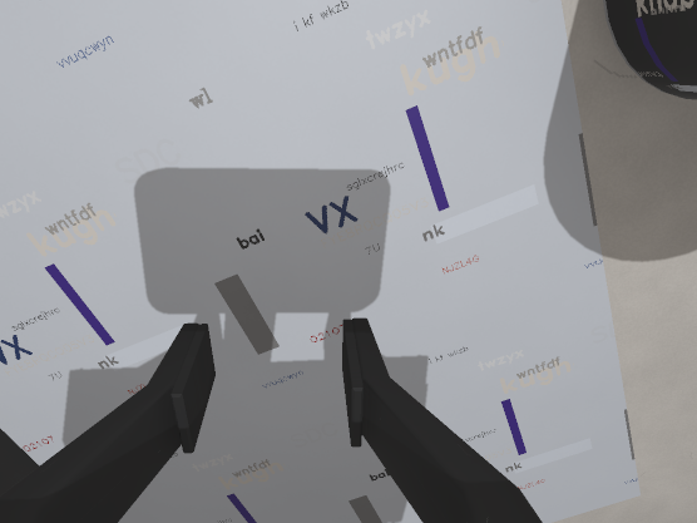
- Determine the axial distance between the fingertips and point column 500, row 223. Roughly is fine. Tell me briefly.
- 2 centimetres in the pointing direction.
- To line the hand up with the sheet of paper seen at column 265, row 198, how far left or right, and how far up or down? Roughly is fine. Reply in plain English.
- Needs 0 centimetres to the left and 3 centimetres up to point at the sheet of paper.
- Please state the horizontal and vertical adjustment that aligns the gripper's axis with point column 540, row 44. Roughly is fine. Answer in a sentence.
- Translate 7 centimetres to the right and 7 centimetres up.
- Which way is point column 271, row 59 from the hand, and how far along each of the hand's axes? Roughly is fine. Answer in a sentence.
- Travel 0 centimetres to the left, 7 centimetres up and 2 centimetres forward.
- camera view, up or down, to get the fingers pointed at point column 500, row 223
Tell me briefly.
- Up in the wrist-cam view.
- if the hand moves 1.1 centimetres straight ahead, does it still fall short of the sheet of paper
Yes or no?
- Yes.
